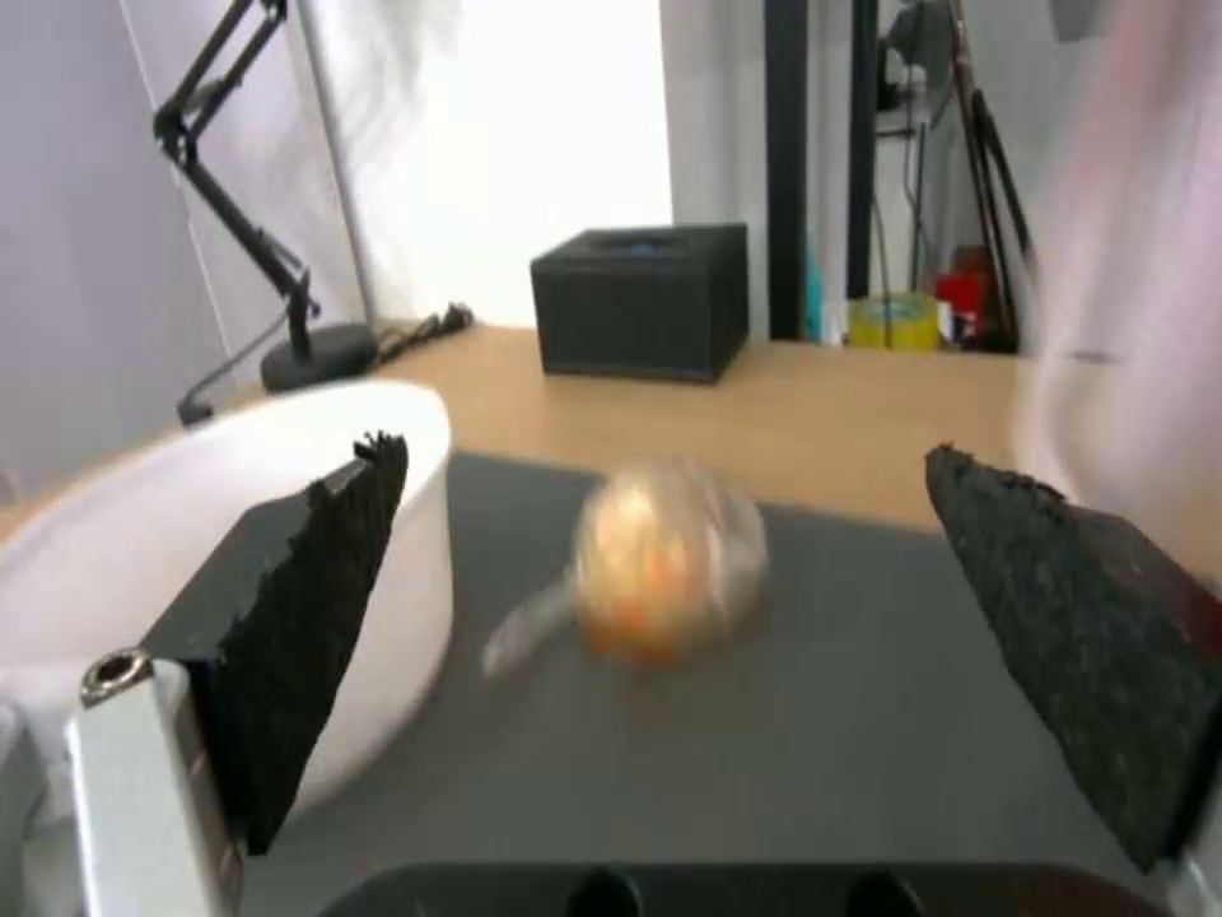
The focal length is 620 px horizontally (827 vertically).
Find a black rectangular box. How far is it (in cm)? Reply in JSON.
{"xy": [647, 303], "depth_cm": 61.1}
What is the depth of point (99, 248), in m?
0.960
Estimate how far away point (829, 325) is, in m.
0.940
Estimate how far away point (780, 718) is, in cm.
30.3
